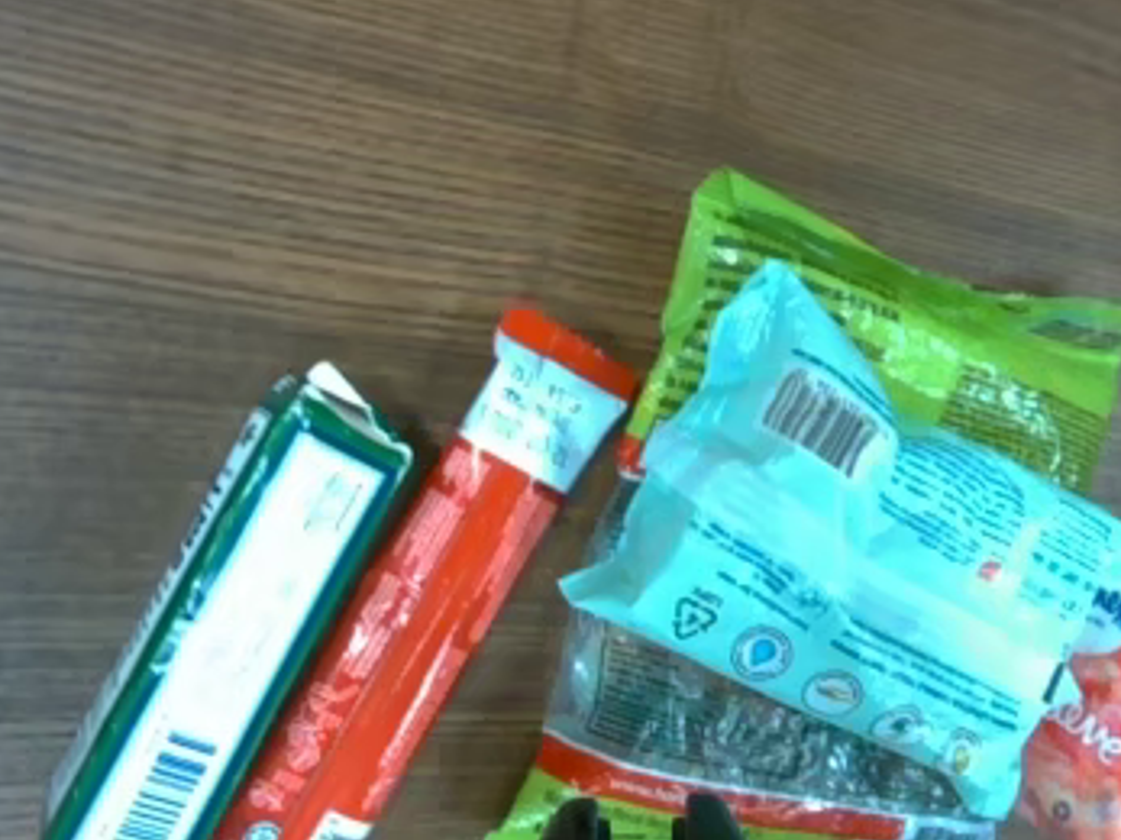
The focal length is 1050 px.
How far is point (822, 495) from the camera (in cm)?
21.2
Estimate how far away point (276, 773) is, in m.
0.219
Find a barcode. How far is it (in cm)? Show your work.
Location: (815, 415)
Edges: (777, 393), (866, 446)
Apparent size = sqrt((866 - 777)^2 + (446 - 393)^2) = 104 px
Real size ≈ 2.1 cm
Distance = focal length * real size / apparent size = 1050 * 2.1 / 104 = 21.2 cm
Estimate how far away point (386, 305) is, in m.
0.222
